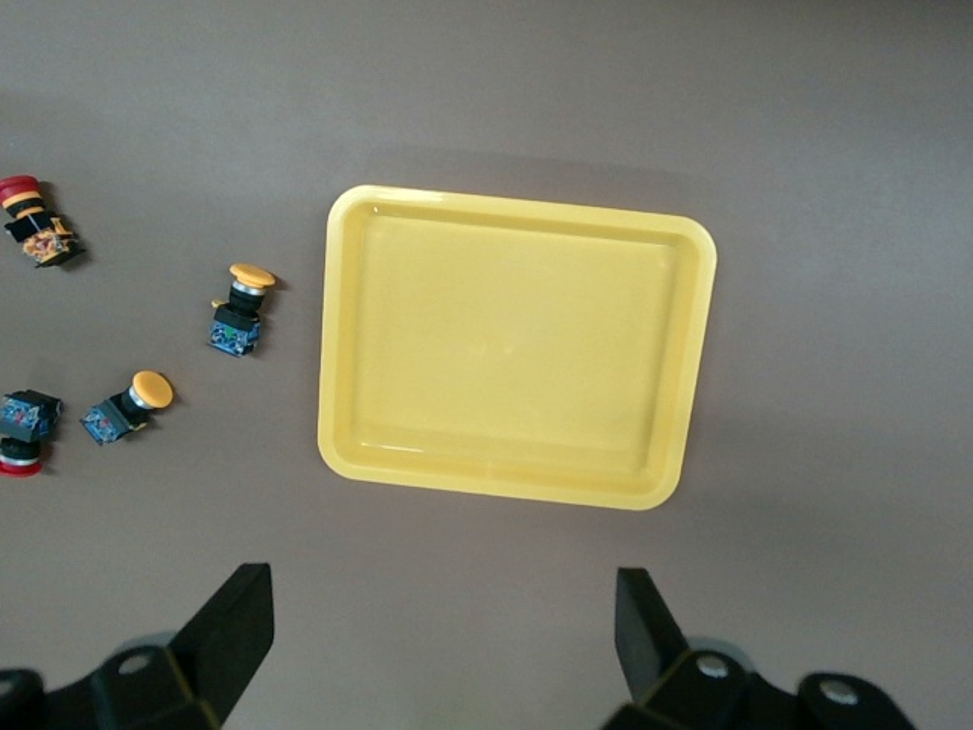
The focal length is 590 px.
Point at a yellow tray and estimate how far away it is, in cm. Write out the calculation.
Location: (511, 342)
Endpoints: (325, 328), (697, 367)
Span in the image = √((697 − 325)² + (367 − 328)²) = 374 px
Actual span ≈ 33.0 cm
Depth = focal length × actual span / span in the image = 590 × 33.0 / 374 = 52.1 cm
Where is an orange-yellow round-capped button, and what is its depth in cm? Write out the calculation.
Location: (154, 388)
Endpoints: (137, 373), (168, 404)
Span in the image = √((168 − 137)² + (404 − 373)²) = 44 px
Actual span ≈ 4.0 cm
Depth = focal length × actual span / span in the image = 590 × 4.0 / 44 = 53.6 cm
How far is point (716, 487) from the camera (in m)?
0.563
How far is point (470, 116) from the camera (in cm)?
51.1
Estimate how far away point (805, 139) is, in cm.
50.2
